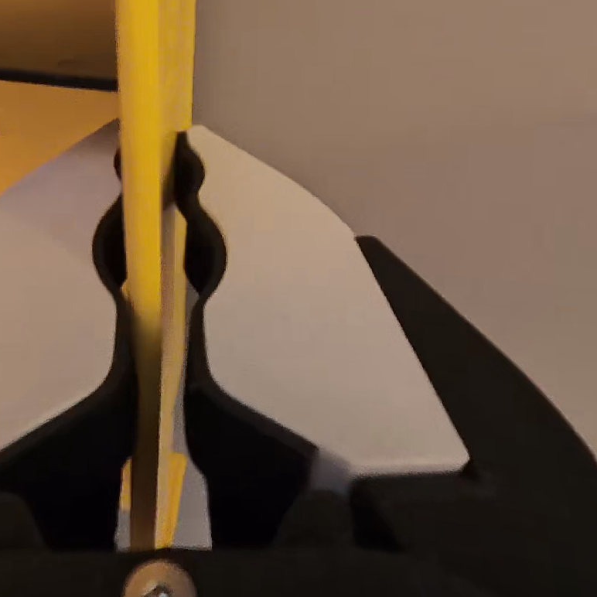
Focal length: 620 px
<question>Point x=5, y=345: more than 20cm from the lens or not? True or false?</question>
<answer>false</answer>
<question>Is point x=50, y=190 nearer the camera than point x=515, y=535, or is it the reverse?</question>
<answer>point x=515, y=535</answer>
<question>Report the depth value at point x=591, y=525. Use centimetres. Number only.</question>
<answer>7.2</answer>
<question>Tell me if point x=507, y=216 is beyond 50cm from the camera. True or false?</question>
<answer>false</answer>
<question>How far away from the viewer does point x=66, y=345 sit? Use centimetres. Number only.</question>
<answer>7.6</answer>
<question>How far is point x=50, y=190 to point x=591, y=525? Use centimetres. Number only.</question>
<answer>8.2</answer>
